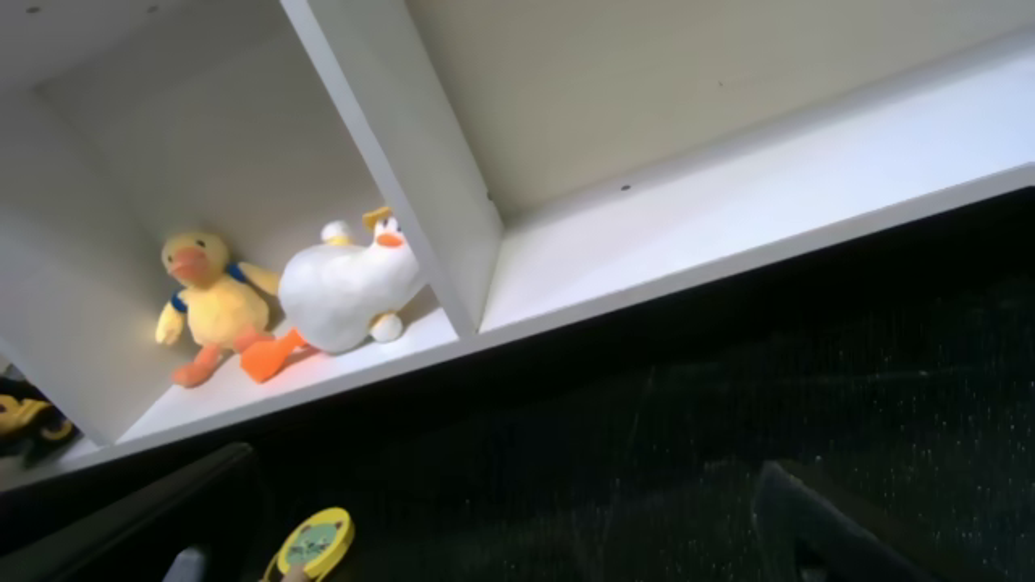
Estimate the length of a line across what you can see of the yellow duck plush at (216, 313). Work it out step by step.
True size: about 11.7 cm
Edge pixels: (212, 373), (222, 240)
Size in pixels = sqrt((222 - 212)^2 + (373 - 240)^2) = 133 px
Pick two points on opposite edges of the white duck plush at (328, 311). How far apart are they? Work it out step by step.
True size: about 7.7 cm
Edge pixels: (309, 248), (341, 352)
Size in pixels = sqrt((341 - 309)^2 + (352 - 248)^2) = 109 px
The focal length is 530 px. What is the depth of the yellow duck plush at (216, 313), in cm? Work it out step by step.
Depth = focal length * true size / size in pixels = 530 * 11.7 / 133 = 46.6 cm
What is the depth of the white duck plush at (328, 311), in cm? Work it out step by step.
Depth = focal length * true size / size in pixels = 530 * 7.7 / 109 = 37.4 cm
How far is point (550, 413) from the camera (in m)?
0.38
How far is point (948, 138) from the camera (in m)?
0.30
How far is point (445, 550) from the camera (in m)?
0.32
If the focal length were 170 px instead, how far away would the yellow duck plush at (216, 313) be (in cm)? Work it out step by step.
Depth = focal length * true size / size in pixels = 170 * 11.7 / 133 = 15.0 cm
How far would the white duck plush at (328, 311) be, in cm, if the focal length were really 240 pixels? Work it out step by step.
Depth = focal length * true size / size in pixels = 240 * 7.7 / 109 = 17.0 cm
